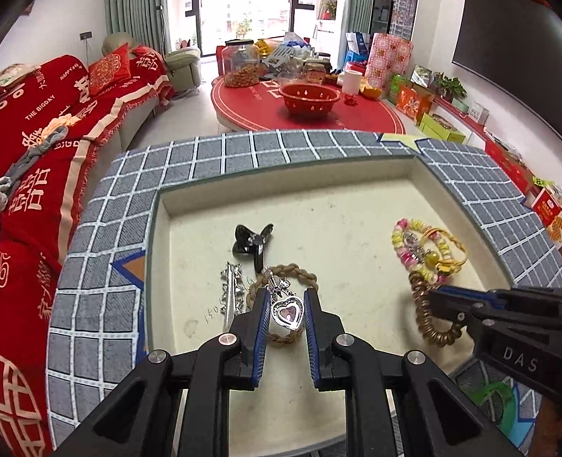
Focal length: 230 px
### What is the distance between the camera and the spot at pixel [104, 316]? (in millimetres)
Approx. 144 mm.

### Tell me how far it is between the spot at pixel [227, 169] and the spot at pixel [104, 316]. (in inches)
Approx. 8.1 in.

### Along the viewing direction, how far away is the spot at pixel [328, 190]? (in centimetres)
Approx. 23.3 cm.

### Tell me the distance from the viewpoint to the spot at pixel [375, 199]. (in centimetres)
Approx. 22.9 cm.

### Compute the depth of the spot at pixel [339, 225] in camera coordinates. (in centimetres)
Approx. 20.4 cm.

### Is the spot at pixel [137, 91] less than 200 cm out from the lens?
Yes.

